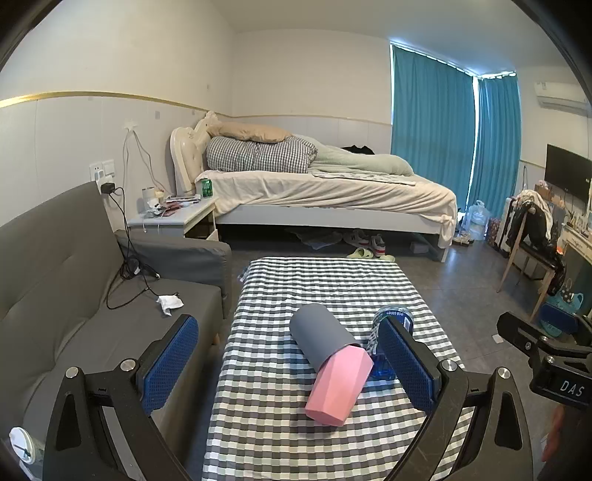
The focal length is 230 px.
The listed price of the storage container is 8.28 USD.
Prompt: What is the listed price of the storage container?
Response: 8.28 USD

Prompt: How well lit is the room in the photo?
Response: The room is adequately lit, with brighter light showing around the edges of the curtains.

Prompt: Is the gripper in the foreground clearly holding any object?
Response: No, the gripper's jaws are open and do not appear to be holding anything.

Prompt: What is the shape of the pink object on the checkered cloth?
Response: The pink object has a faceted, angular form resembling a tapered polygonal cup or vase.

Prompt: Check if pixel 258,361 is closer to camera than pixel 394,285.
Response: yes

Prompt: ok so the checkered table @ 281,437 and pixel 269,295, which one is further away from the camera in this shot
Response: pixel 269,295

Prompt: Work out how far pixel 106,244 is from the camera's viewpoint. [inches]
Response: 28 inches

